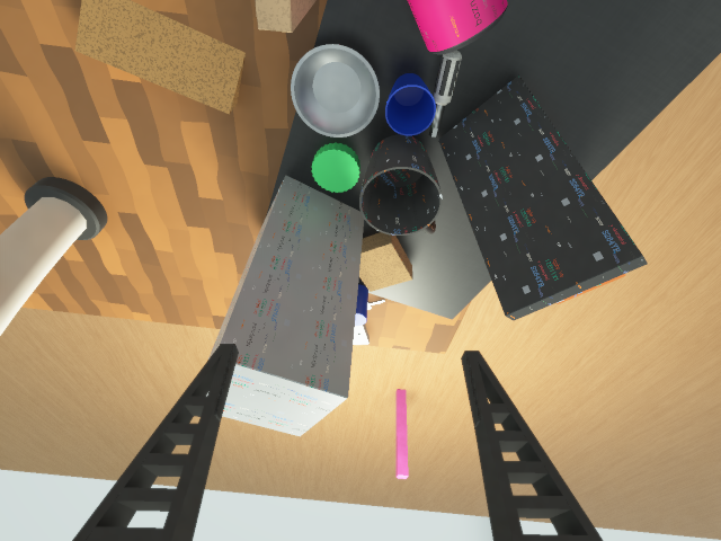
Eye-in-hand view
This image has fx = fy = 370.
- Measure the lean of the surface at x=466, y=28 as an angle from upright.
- Roughly 88 degrees.
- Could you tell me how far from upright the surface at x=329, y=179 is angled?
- Roughly 90 degrees.
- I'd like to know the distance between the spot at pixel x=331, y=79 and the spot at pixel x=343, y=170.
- Roughly 95 mm.
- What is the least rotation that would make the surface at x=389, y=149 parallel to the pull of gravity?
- Roughly 6 degrees.
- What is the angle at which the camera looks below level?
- Roughly 45 degrees.
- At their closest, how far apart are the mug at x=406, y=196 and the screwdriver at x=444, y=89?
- Roughly 13 mm.
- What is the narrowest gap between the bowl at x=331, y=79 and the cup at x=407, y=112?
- Roughly 10 mm.
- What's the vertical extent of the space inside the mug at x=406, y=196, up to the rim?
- Roughly 80 mm.
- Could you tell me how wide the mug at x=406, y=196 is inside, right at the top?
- Roughly 78 mm.
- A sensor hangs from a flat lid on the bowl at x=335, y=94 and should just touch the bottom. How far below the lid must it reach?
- Roughly 17 mm.
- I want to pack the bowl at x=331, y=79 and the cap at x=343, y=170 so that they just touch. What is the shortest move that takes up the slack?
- Roughly 18 mm.
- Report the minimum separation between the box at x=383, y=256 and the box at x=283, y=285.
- Roughly 5 mm.
